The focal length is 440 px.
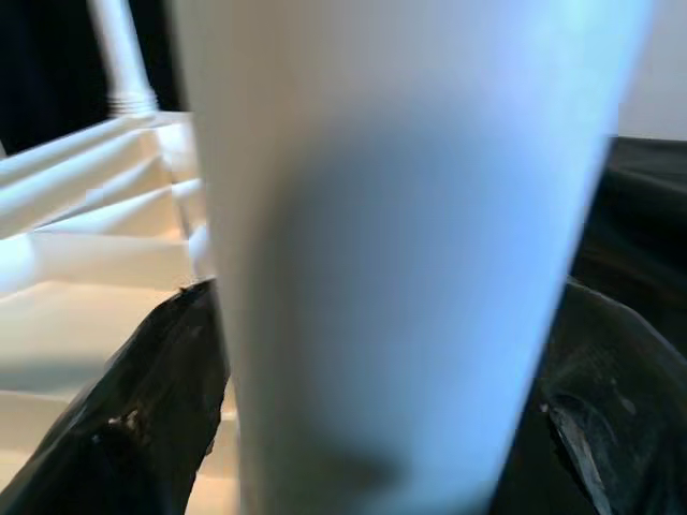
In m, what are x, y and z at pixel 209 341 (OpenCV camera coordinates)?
(-0.022, 0.015, 0.071)

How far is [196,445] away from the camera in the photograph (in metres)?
0.069

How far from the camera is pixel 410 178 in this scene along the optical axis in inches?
2.58

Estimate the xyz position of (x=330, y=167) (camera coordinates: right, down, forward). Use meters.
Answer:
(-0.002, -0.012, 0.060)

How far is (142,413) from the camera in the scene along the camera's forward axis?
6.0 cm

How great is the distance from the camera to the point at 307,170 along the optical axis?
0.061m

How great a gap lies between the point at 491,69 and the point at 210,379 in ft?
0.216

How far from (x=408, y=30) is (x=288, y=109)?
22mm

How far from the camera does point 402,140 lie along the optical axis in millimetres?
63

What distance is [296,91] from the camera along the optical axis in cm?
6.2

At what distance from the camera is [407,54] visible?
6.4 centimetres

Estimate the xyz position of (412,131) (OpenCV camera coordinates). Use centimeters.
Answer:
(1.0, -1.8, 6.4)

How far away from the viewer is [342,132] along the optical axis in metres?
0.059

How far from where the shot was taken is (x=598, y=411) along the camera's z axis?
62mm

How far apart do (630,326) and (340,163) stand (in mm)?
50

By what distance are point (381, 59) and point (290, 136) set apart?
0.69 inches
